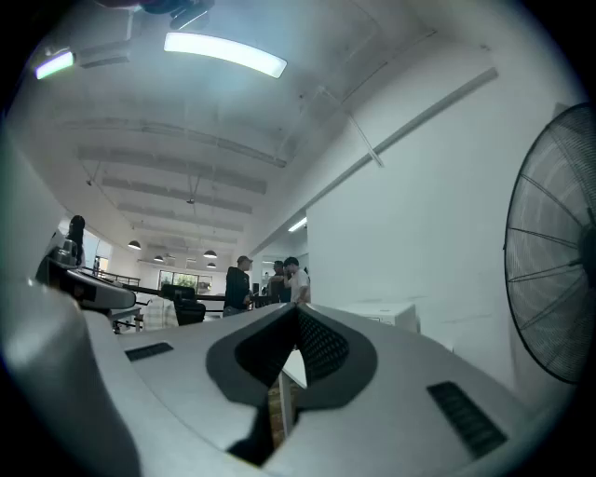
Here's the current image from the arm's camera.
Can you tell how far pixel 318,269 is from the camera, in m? 1.360
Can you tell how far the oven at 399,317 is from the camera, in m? 0.462
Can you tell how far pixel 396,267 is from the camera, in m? 0.741
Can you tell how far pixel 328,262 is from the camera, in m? 1.264
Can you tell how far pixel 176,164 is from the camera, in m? 2.289
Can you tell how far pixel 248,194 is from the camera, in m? 3.652
